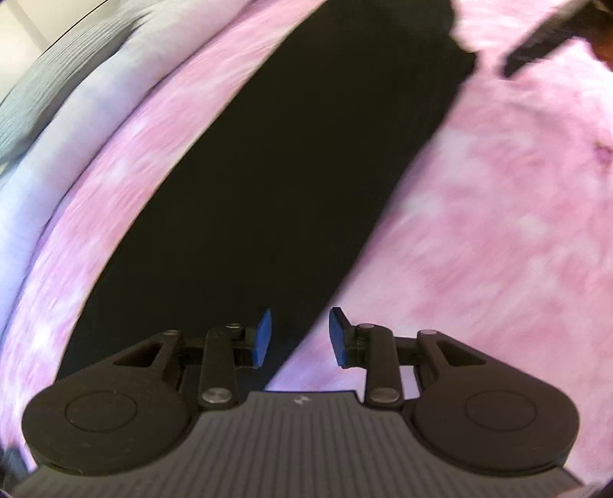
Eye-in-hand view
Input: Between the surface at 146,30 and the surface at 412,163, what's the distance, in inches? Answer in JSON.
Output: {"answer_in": 21.9}
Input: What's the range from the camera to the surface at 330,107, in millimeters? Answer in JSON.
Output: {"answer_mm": 286}
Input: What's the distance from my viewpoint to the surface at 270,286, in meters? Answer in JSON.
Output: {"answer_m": 0.224}
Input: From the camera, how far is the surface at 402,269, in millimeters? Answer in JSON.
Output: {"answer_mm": 203}
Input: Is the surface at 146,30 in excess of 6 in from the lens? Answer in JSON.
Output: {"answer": true}
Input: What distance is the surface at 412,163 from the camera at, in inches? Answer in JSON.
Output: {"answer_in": 9.3}
